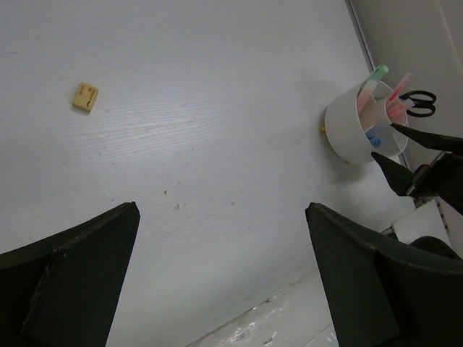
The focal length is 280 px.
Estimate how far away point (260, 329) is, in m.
0.429
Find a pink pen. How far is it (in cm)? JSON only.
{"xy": [406, 79], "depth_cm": 45.5}
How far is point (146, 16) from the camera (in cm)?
43.3
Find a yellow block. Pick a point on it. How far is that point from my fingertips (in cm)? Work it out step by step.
Where the fingertips would meet: at (222, 208), depth: about 14.9 cm
Yellow block: at (84, 100), depth: about 36.0 cm
Ahead = object depth - fingertip depth = 36.0 - 14.9 = 21.1 cm
Right of the fingertips: about -18.6 cm
Down from the fingertips: about -11.5 cm
Straight-line distance = sqrt(ahead^2 + right^2 + down^2) = sqrt(21.1^2 + (-18.6)^2 + (-11.5)^2) = 30.4 cm
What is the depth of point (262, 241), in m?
0.458
